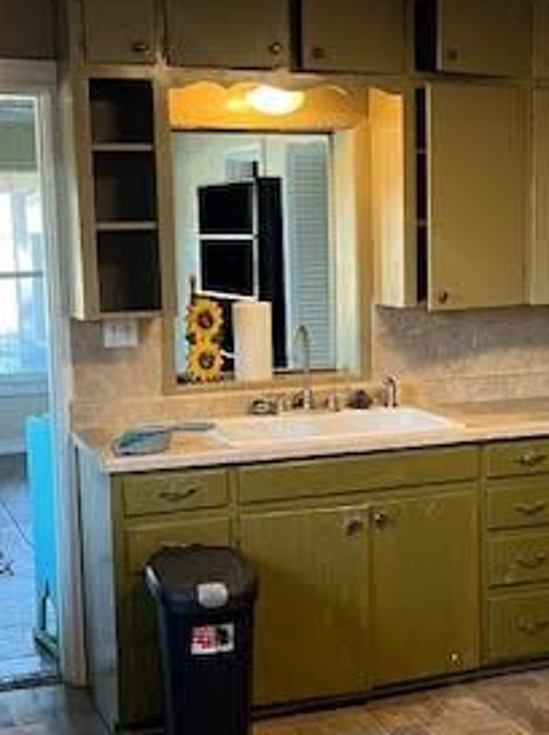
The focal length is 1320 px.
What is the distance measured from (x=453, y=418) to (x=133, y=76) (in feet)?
5.15

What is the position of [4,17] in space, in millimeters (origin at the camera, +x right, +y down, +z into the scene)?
(-870, -1130, 4339)

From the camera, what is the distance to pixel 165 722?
3876mm

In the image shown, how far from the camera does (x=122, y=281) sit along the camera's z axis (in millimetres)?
4422

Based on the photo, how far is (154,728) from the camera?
13.7ft

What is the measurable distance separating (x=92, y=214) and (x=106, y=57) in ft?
1.60

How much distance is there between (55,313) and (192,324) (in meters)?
0.48

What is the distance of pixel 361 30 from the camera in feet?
14.6

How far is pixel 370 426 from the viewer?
4.65m

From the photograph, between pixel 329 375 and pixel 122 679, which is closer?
pixel 122 679

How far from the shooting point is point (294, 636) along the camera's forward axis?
4.21 m

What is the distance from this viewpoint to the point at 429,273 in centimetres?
462

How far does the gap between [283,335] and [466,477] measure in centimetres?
91

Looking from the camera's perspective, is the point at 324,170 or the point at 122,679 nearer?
the point at 122,679

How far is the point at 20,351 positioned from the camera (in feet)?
31.4

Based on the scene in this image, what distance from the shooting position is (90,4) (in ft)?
13.6

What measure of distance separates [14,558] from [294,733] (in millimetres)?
2827

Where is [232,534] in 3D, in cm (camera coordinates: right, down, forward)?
(-13, 52, 411)

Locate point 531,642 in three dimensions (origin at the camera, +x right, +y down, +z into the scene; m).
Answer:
(0.90, 0.96, 4.54)

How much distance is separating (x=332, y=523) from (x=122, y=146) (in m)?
1.38

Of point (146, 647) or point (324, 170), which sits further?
point (324, 170)
